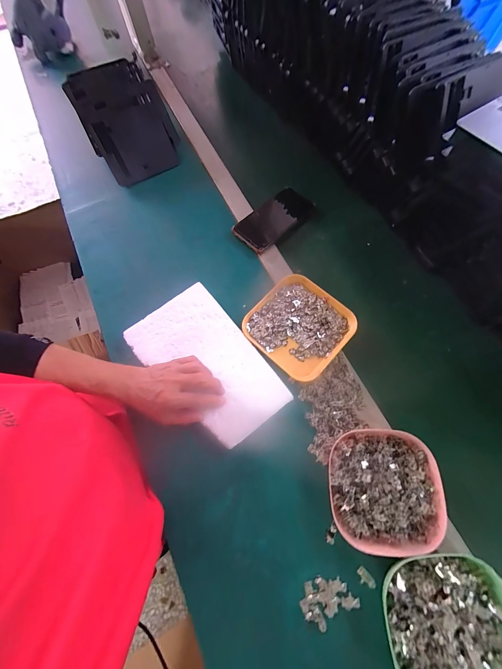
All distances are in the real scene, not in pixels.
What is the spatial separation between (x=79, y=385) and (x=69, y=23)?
90.0 centimetres

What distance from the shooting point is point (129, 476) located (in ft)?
1.041

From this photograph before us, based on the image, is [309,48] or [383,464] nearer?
[383,464]

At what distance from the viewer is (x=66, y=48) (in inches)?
25.52

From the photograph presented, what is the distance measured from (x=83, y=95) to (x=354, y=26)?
50.0cm

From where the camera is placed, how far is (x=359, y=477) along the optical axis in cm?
32.5

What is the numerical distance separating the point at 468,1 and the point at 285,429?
133.6cm

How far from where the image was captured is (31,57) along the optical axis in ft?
2.233

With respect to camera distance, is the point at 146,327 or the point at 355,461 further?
the point at 146,327

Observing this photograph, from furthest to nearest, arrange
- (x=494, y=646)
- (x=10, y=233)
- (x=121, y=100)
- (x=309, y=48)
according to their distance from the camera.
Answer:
(x=10, y=233), (x=121, y=100), (x=309, y=48), (x=494, y=646)

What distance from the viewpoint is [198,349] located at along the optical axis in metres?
0.403

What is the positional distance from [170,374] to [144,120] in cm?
50.3

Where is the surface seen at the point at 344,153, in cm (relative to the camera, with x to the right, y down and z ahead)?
(18.2, -35.1, 50.4)

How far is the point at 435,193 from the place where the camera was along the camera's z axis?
0.398m

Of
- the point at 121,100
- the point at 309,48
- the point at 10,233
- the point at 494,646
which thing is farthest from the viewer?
the point at 10,233

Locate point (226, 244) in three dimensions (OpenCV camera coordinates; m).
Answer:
(-0.046, -0.169, 0.491)

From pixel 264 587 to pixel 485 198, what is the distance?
0.565 m

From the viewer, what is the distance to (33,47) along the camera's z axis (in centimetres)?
66.2

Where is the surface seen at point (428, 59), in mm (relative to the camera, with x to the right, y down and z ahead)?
(239, -370, 349)

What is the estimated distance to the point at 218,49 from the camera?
0.707m

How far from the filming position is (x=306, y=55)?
48.2 centimetres

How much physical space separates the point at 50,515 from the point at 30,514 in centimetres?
1.5
